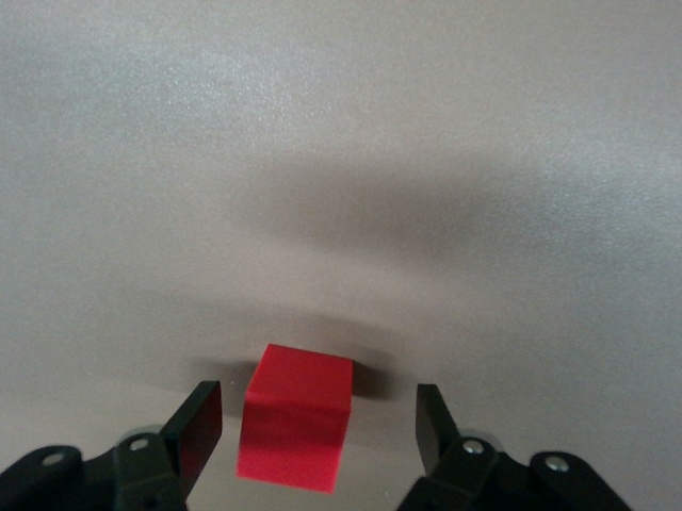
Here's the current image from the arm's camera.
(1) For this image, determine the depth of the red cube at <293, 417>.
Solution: 13.3 cm or so.
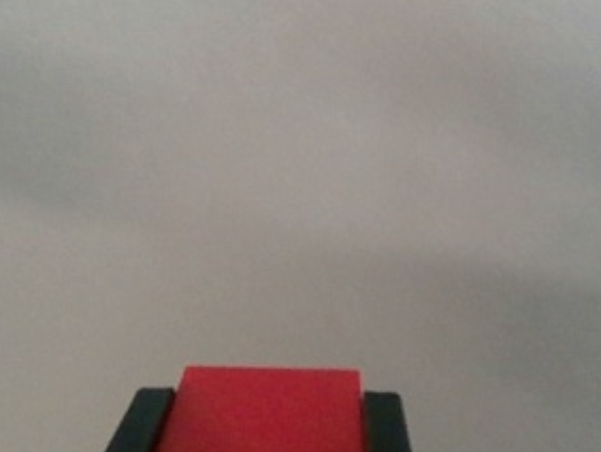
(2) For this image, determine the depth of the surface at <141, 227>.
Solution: 32.2 cm or so.
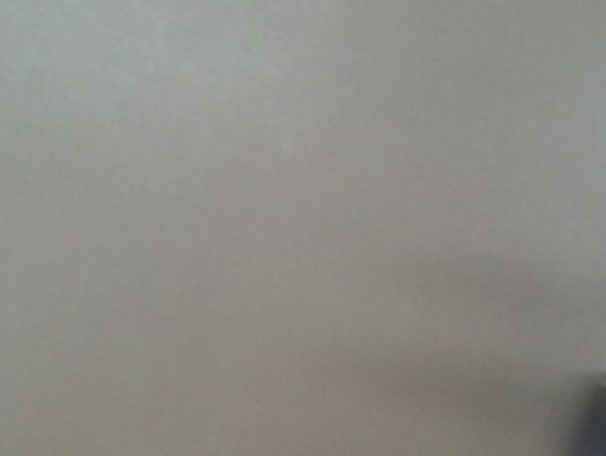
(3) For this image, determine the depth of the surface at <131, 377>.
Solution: 65.3 cm or so.
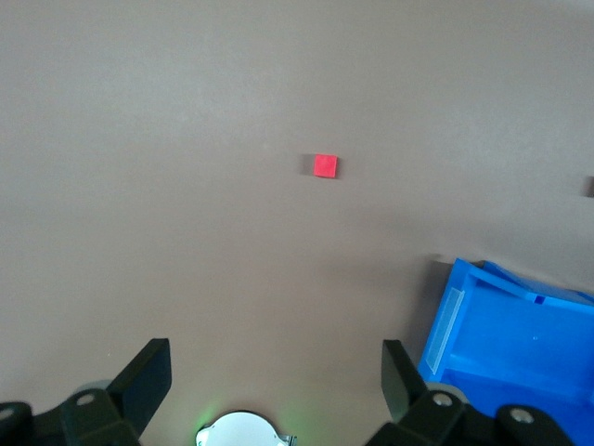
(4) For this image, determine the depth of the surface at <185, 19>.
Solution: 57.6 cm or so.
